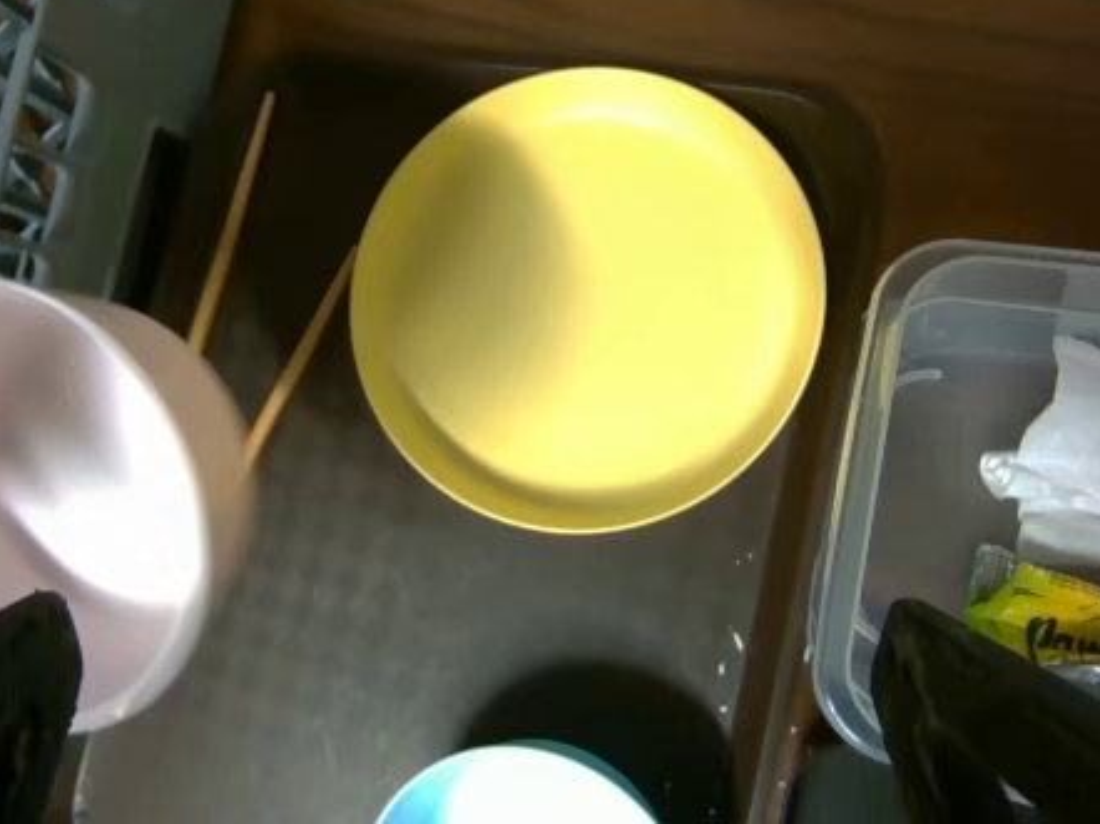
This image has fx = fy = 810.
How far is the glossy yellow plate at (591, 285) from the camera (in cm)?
32.6
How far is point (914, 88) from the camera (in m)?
0.31
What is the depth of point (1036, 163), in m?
0.30
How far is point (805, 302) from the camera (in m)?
0.30
